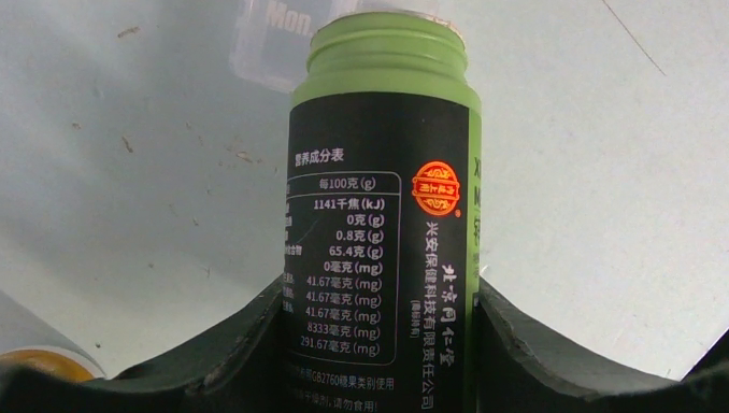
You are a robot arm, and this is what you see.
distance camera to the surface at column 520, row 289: 7 inches
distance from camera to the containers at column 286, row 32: 6 inches
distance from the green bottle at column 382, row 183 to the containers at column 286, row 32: 4 inches
